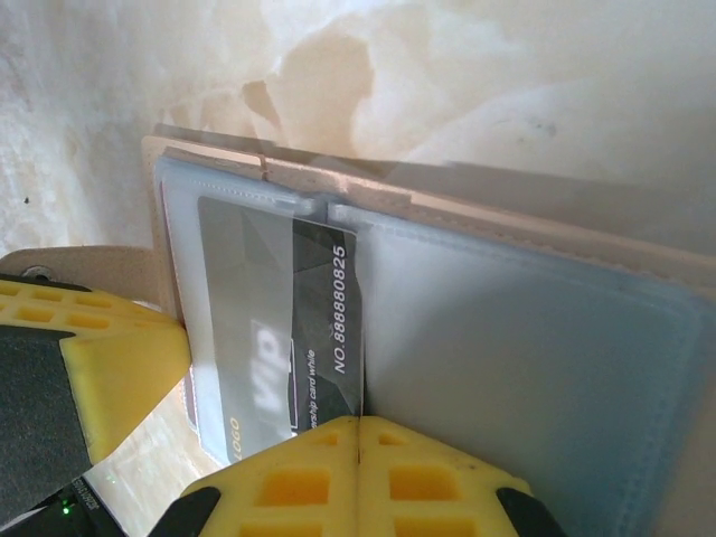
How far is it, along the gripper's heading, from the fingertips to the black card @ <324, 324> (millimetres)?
13
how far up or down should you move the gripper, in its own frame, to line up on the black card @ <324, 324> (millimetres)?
21 up
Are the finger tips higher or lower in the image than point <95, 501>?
higher
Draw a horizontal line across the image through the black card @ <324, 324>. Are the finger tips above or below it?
below
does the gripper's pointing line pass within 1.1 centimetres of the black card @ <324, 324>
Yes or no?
no
